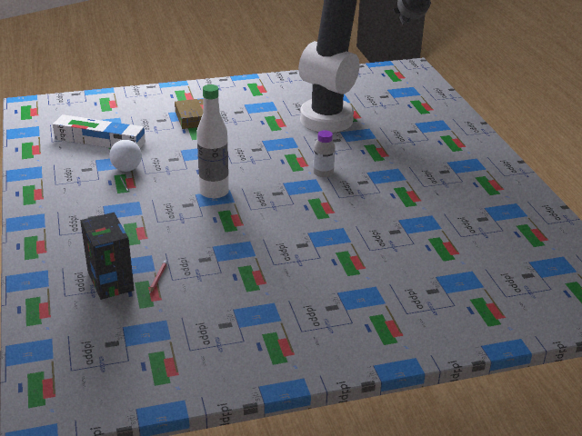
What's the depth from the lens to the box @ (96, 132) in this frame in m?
1.87
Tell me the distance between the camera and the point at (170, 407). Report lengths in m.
1.26
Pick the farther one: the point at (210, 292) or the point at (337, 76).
point at (337, 76)
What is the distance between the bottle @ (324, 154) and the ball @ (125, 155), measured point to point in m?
0.41
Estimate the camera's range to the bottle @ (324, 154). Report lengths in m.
1.77
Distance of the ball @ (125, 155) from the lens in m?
1.76
